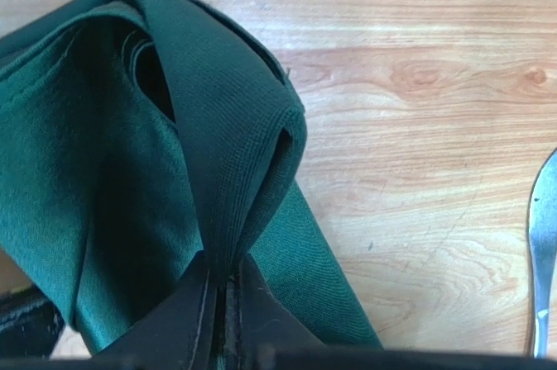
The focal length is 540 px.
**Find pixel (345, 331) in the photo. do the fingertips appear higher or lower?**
Higher

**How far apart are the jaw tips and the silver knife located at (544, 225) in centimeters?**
15.4 cm

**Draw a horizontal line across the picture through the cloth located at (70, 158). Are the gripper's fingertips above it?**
No

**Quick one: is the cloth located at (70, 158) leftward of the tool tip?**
Yes

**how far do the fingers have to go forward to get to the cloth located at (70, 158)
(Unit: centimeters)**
2.6 cm

